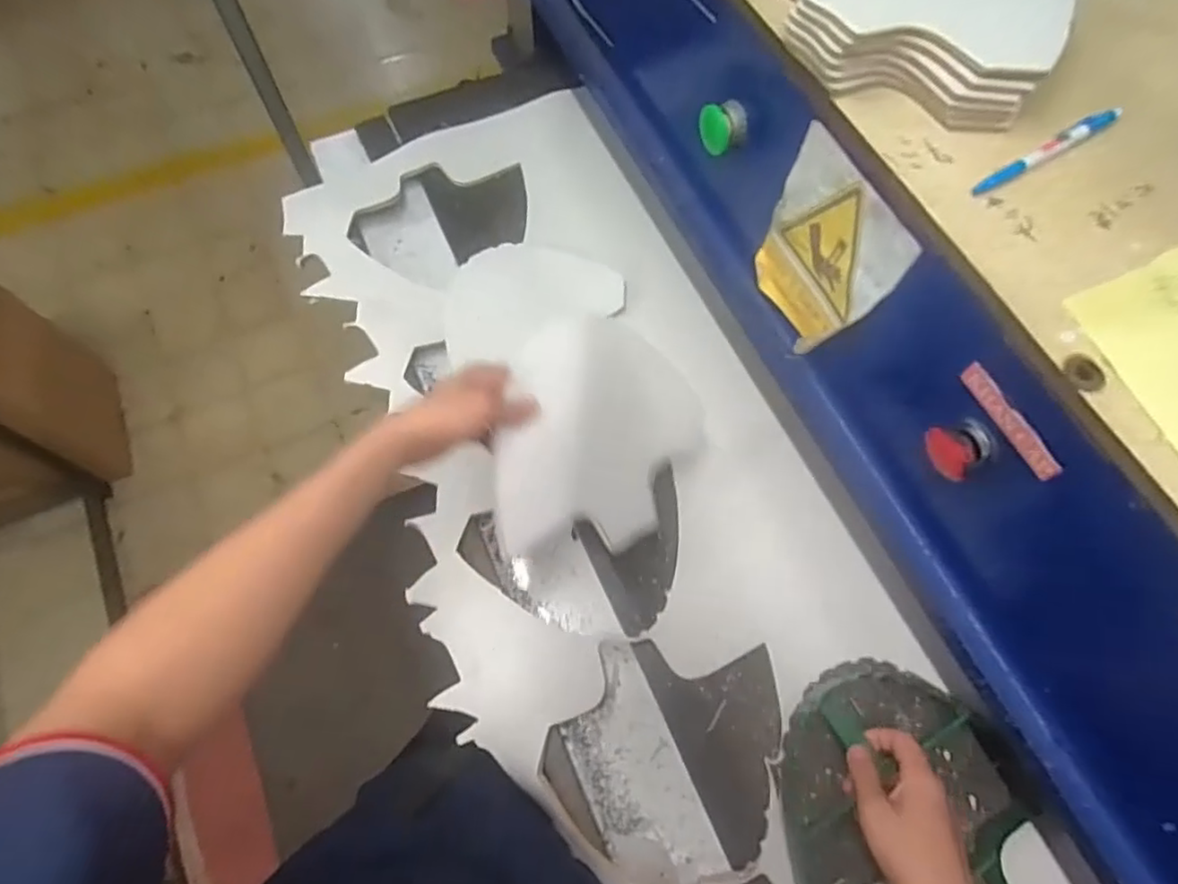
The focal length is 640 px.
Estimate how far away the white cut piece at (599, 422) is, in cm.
58.9
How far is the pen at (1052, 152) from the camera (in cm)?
43.9
